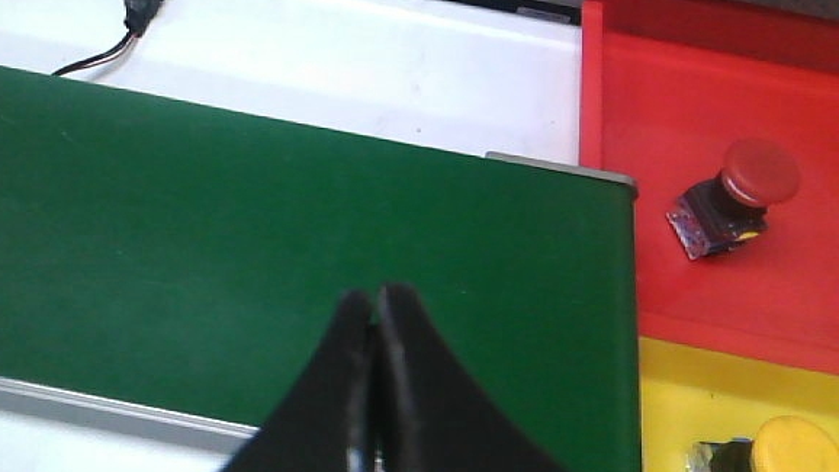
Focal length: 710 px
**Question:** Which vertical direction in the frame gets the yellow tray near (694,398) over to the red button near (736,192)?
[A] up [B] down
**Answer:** [A] up

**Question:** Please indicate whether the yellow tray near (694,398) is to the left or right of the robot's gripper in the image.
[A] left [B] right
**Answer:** [B] right

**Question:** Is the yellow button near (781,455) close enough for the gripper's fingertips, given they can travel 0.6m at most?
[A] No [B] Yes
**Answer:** [B] Yes

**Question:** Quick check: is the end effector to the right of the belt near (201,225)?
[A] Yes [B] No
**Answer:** [A] Yes

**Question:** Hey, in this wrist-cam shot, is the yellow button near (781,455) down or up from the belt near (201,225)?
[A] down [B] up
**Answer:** [A] down

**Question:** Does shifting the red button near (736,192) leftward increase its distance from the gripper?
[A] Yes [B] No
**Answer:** [B] No

